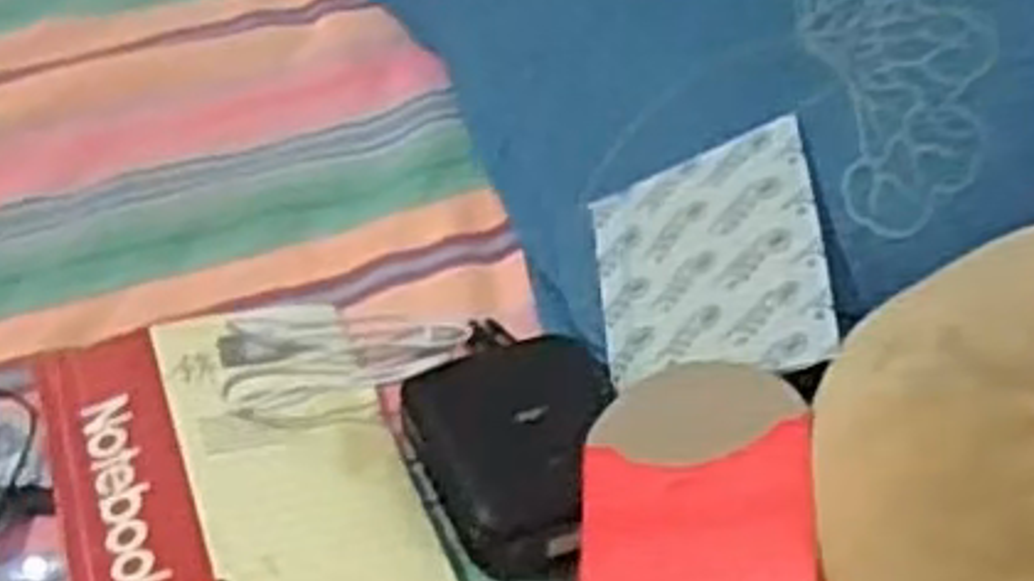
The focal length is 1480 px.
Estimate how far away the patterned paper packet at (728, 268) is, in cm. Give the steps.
Endpoints: (759, 125), (802, 369)
True size ≈ 10.3 cm
Apparent size = sqrt((802 - 759)^2 + (369 - 125)^2) = 248 px
Depth = focal length * true size / apparent size = 1480 * 10.3 / 248 = 61.5 cm
